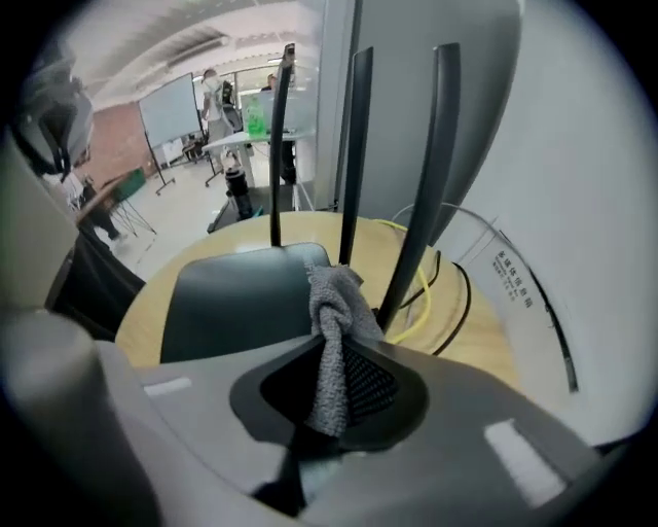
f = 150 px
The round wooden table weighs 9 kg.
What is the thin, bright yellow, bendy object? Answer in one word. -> Cable
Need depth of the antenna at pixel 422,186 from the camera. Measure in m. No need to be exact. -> Around 0.06 m.
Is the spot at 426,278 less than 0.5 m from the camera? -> yes
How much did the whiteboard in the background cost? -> The photo can't tell
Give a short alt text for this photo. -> Robot gripper view over a round table
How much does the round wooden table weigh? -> The round wooden table weighs 9 kg.
